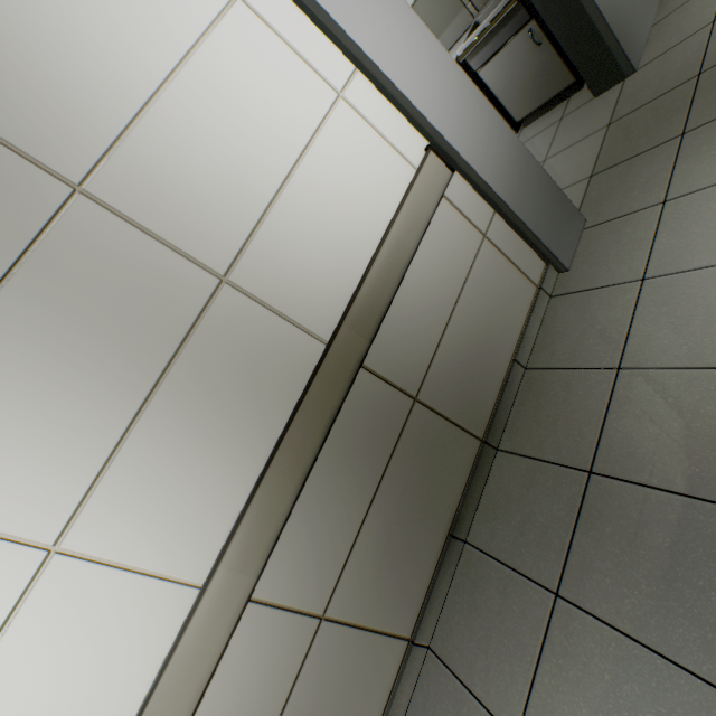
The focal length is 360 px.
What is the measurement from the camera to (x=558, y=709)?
1.22 metres

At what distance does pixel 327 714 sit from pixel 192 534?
38.8 inches

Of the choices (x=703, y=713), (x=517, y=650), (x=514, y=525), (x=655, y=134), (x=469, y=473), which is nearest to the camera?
(x=703, y=713)

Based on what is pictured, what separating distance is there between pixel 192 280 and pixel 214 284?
0.24ft

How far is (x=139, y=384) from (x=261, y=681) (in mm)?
1208

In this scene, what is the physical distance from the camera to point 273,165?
144cm

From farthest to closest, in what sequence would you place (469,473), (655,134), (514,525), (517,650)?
(655,134)
(469,473)
(514,525)
(517,650)

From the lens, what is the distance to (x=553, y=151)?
2.99m

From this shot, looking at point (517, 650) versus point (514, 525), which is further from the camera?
point (514, 525)

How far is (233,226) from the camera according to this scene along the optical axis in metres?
1.36

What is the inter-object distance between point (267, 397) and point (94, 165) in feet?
3.15

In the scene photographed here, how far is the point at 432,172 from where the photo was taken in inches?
68.9

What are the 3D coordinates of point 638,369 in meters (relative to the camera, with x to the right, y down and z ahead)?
(1.23, 0.05, 1.57)

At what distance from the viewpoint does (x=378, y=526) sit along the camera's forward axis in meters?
1.61

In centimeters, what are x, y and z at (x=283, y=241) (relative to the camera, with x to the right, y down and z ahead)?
(-30, -47, 145)

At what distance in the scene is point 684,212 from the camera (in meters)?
1.78

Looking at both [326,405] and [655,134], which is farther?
[655,134]

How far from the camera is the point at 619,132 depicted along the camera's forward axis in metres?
2.45

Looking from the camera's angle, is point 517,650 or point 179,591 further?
point 517,650

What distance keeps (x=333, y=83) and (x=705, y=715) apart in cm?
250

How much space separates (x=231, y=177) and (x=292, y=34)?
0.71m

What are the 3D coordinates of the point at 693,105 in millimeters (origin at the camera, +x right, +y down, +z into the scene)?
(1930, -1453, 2062)

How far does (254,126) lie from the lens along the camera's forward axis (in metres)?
1.41
